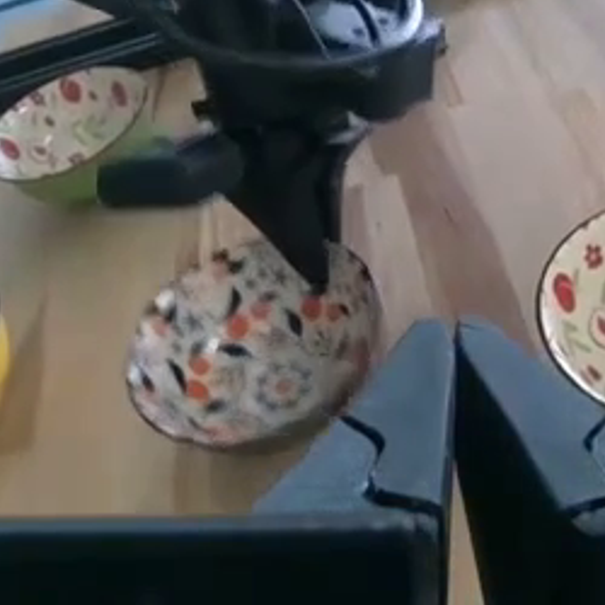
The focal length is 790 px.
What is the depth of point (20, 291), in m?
0.51
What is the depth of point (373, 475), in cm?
6.3
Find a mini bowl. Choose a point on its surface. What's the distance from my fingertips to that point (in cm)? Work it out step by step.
Where the fingertips would meet: at (457, 347), depth ≈ 10.9 cm
Mini bowl: at (252, 347), depth ≈ 41.0 cm
Ahead = object depth - fingertip depth = 41.0 - 10.9 = 30.1 cm
Right of the fingertips ≈ -7.8 cm
Down from the fingertips ≈ 5.1 cm
Distance = sqrt(ahead^2 + right^2 + down^2) = sqrt(30.1^2 + (-7.8)^2 + 5.1^2) = 31.5 cm
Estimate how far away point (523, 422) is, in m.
0.07
